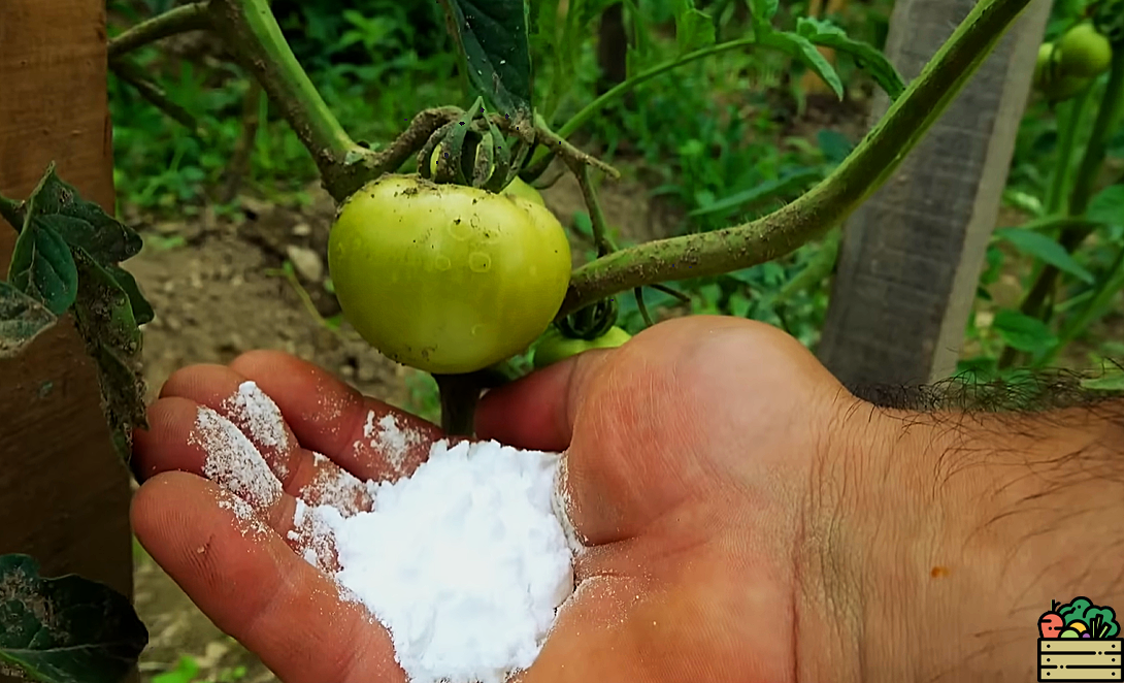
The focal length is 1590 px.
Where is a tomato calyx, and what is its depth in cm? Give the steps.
Location: (472, 153)
Endpoints: (419, 152), (526, 153)
Size in the image = √((526 − 419)² + (153 − 152)²) = 107 px
Actual size ≈ 2.9 cm
Depth = focal length × actual size / size in the image = 1590 × 2.9 / 107 = 43.1 cm
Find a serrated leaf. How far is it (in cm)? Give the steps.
Location: (112, 348)
Endpoints: (84, 251), (128, 458)
Size in the image = √((128 − 84)² + (458 − 251)²) = 212 px
Actual size ≈ 5.3 cm
Depth = focal length × actual size / size in the image = 1590 × 5.3 / 212 = 39.8 cm
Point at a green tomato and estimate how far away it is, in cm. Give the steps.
Location: (448, 271)
Endpoints: (328, 251), (564, 292)
Size in the image = √((564 − 328)² + (292 − 251)²) = 240 px
Actual size ≈ 6.4 cm
Depth = focal length × actual size / size in the image = 1590 × 6.4 / 240 = 42.4 cm
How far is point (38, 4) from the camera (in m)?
0.430
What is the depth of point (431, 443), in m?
0.503
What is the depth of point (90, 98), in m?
0.454
